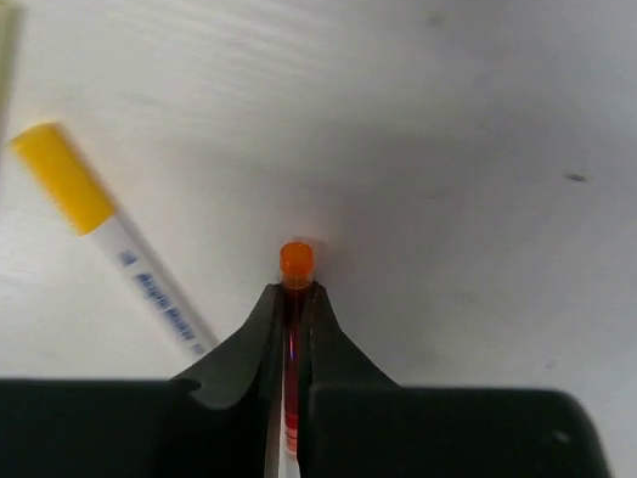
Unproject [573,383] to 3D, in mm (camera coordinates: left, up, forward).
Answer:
(-89, -51, 165)

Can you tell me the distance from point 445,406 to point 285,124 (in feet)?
0.314

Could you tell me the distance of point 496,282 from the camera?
140mm

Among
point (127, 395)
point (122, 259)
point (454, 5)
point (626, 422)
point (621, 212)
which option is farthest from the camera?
point (626, 422)

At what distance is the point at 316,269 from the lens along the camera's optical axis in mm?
148

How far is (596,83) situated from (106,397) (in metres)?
0.109

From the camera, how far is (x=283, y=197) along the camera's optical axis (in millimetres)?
132

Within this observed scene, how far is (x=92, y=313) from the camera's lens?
0.180 metres

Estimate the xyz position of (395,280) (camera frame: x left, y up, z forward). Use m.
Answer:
(-0.024, -0.013, 0.146)

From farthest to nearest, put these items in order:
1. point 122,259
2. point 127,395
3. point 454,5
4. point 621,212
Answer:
point 122,259, point 621,212, point 454,5, point 127,395

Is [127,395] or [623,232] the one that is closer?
[127,395]

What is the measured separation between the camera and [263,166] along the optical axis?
12.6 cm

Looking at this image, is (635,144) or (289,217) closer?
(635,144)

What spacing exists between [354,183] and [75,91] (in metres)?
0.075

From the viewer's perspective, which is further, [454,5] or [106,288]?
[106,288]

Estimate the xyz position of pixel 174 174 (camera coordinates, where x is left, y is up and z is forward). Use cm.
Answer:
(4.0, 1.8, 13.2)

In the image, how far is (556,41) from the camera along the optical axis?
0.097m

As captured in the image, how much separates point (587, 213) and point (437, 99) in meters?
0.051

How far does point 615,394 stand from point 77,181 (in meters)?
0.189

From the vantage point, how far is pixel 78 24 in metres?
0.109

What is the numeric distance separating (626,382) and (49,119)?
0.198 m

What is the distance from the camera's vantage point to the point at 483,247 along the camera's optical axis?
0.435 feet

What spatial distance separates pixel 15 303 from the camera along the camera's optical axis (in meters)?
0.184
